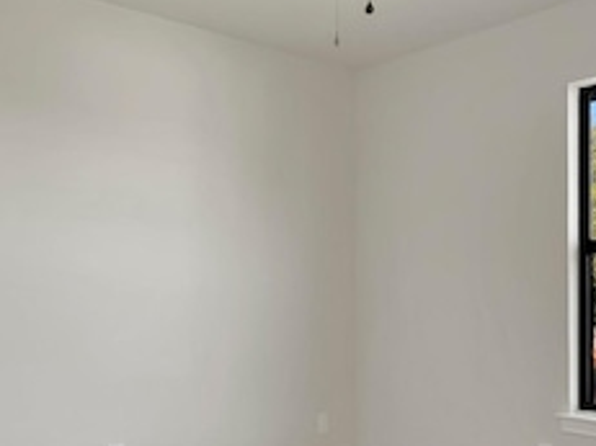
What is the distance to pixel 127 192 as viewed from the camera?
3.68 meters

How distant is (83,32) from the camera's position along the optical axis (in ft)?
11.8

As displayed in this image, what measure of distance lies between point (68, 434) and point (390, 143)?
229cm

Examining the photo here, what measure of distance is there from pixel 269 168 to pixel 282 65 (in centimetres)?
58

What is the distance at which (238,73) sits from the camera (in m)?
4.13

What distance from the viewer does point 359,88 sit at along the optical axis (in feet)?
15.1

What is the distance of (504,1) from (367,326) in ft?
6.41

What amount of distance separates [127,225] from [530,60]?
206 centimetres

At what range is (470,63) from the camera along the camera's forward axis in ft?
12.9

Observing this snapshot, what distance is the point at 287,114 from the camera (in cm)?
431

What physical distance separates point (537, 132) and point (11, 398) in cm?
263

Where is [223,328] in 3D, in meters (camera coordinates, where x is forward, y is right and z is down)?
(3.95, -0.37, 0.56)

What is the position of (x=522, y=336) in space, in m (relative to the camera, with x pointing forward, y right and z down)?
(3.55, 1.09, 0.55)

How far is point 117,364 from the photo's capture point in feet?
11.7

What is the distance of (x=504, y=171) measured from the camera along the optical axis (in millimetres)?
3699

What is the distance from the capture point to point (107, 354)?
3.55 meters

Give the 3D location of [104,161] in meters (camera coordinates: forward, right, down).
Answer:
(3.62, -0.87, -0.27)

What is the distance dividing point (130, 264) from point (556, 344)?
6.64 feet
